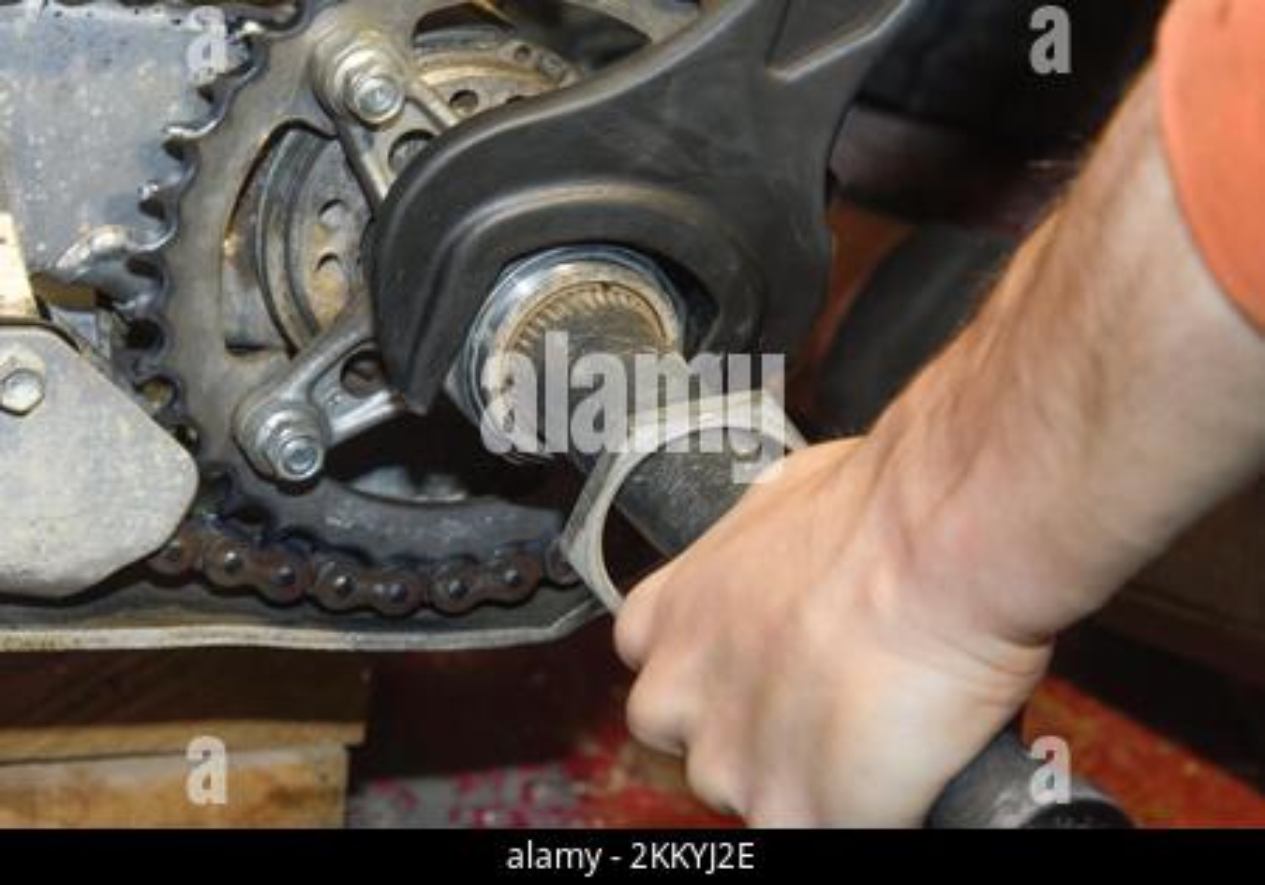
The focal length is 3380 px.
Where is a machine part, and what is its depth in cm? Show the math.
Location: (656, 445)
Edge pixels: (560, 549), (766, 394)
Size in pixels = √((766 − 560)² + (549 − 394)²) = 258 px
Physical size ≈ 6.8 cm
Depth = focal length × physical size / size in pixels = 3380 × 6.8 / 258 = 89.1 cm
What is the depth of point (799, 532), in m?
0.803
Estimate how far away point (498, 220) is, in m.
0.936
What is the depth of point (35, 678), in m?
1.121
